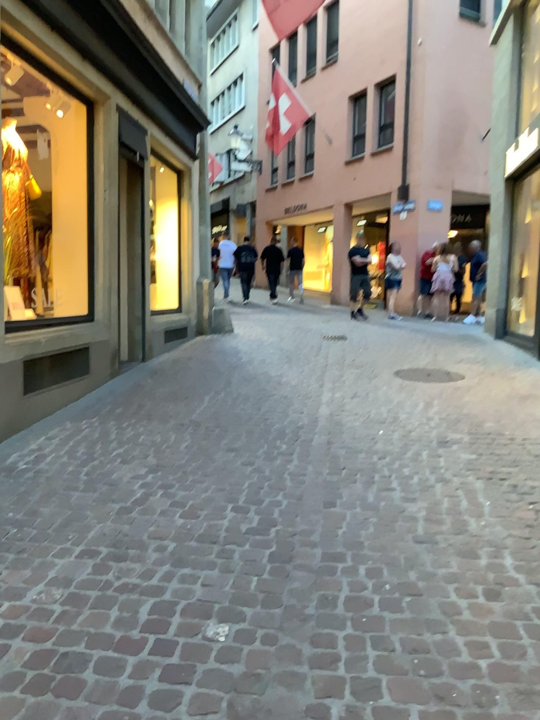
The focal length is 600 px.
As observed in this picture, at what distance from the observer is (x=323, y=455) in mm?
3664

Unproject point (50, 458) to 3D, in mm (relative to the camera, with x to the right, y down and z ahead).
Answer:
(-1272, 620, 3494)

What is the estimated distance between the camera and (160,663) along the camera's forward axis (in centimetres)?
181

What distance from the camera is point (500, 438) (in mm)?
3922

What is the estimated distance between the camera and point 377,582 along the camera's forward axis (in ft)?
7.38

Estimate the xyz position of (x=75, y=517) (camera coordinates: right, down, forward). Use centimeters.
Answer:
(-88, 76, 275)

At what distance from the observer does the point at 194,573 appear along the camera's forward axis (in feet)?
7.56

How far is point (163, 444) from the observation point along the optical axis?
150 inches

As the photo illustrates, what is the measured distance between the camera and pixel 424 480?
3.24m

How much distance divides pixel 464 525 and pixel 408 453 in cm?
99

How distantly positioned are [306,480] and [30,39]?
3.38 m

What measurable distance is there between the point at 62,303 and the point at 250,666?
372 centimetres

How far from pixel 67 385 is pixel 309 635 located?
336cm

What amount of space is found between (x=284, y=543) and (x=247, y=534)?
0.18 meters

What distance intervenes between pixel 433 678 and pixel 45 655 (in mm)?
1165

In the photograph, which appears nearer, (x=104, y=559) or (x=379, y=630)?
(x=379, y=630)

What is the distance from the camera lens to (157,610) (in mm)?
2062

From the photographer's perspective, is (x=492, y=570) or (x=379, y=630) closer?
(x=379, y=630)

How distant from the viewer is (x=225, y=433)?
4.08 m

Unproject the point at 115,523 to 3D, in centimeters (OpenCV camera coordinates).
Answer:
(-69, 77, 270)
